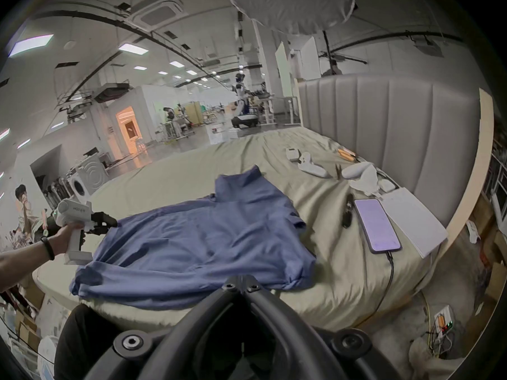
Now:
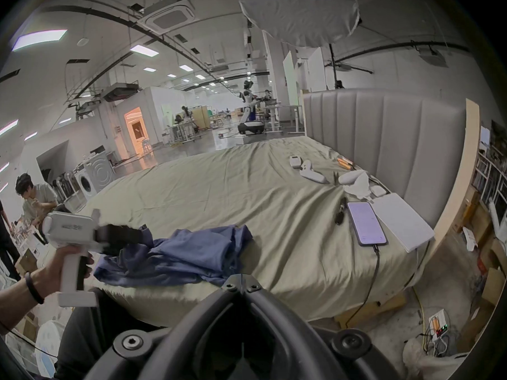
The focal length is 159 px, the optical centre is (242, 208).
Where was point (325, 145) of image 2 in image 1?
[324, 136]
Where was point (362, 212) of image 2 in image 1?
[372, 211]
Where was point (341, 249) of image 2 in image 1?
[351, 259]
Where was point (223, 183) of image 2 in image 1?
[214, 181]
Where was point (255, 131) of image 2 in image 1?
[249, 124]
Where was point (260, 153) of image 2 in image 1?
[254, 146]
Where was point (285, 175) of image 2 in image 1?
[282, 170]
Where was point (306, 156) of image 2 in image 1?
[304, 148]
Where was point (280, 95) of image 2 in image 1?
[273, 87]
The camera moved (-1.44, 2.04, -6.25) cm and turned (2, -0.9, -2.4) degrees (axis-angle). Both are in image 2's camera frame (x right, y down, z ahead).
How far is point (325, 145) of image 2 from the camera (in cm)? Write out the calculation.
Same point in image 1: (324, 136)
Lens distortion: too large to triangulate
Depth by eye ≈ 83.4 cm
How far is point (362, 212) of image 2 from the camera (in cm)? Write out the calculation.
Same point in image 1: (372, 211)
Lens distortion: too large to triangulate
Depth by eye ≈ 36.2 cm
